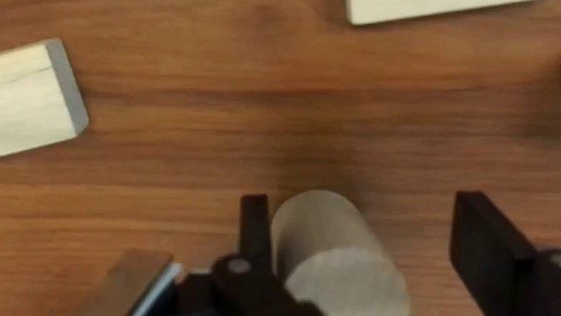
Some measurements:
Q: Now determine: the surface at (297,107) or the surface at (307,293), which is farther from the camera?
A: surface at (297,107)
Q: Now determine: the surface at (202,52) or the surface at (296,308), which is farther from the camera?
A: surface at (202,52)
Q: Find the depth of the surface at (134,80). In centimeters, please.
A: 19.6
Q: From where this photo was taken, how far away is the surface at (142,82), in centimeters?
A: 19.6
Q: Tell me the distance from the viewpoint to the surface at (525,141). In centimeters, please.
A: 20.0
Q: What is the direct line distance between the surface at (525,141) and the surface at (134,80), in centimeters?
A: 12.9
